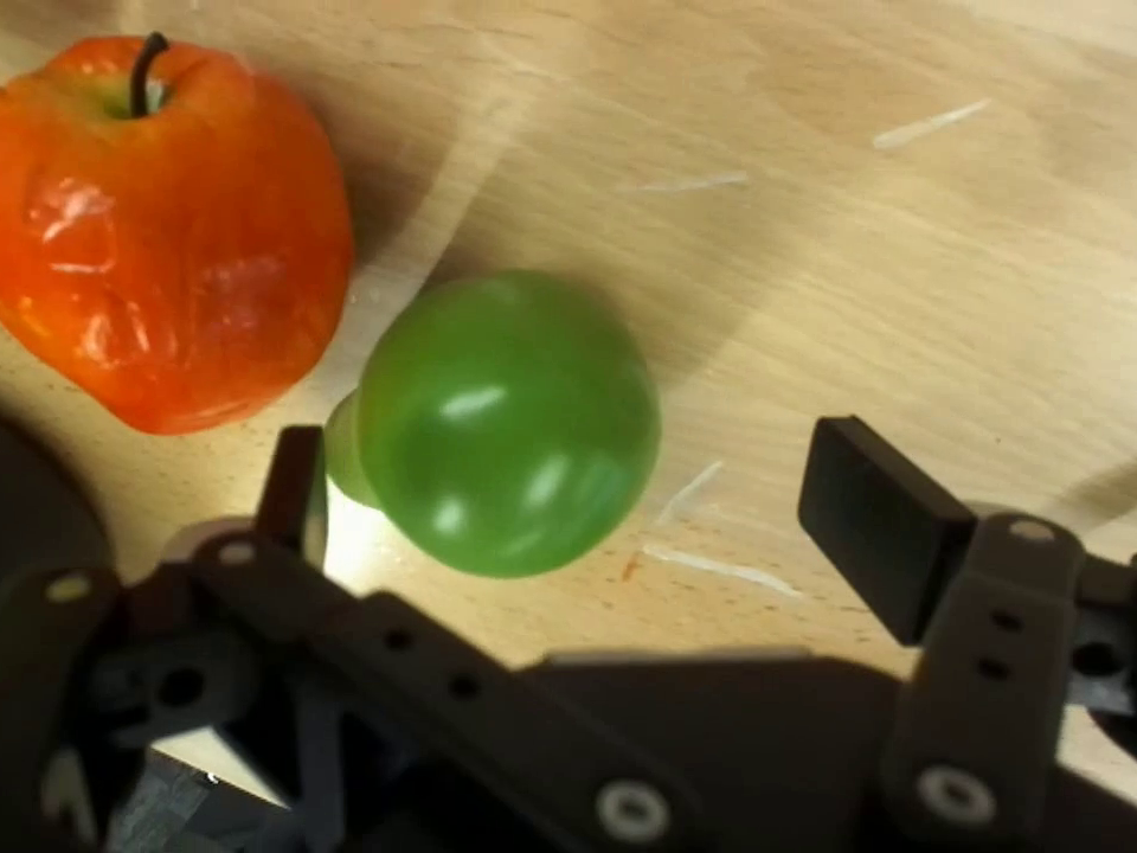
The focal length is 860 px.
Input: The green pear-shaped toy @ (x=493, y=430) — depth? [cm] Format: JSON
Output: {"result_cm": 16.2}
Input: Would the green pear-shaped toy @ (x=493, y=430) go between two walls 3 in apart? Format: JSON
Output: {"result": true}
